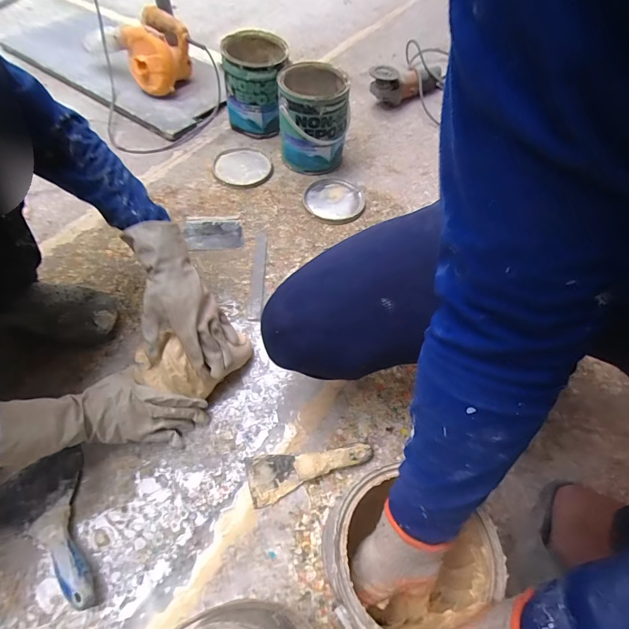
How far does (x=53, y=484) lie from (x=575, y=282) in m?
0.71

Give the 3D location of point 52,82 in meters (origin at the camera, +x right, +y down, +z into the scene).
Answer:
(-0.959, -0.848, 1.335)

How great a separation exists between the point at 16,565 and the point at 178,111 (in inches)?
44.97

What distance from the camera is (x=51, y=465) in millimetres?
571

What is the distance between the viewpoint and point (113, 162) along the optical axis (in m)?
0.57

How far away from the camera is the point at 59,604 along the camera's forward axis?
480 mm

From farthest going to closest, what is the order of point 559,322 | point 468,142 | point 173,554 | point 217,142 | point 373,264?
point 217,142, point 173,554, point 373,264, point 559,322, point 468,142

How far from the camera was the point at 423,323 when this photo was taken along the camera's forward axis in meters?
0.41

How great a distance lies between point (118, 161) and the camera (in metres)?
0.59

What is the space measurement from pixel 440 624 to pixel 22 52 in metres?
2.21

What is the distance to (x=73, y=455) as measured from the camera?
580mm

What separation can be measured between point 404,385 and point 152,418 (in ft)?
1.39

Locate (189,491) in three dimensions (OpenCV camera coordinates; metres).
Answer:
(-0.190, 0.268, 0.552)

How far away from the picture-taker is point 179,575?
49.6cm

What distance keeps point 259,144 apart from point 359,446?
2.886 feet

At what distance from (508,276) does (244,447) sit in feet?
1.65

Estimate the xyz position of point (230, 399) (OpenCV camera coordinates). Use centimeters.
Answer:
(-14.5, 14.7, 63.2)

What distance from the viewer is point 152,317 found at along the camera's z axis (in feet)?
1.92

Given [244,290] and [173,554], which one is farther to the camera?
[244,290]

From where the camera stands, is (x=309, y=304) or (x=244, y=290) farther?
(x=244, y=290)

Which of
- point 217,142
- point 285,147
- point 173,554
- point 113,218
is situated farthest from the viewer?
point 217,142

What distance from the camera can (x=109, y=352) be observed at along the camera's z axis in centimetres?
68.4

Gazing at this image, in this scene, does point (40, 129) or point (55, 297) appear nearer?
point (40, 129)
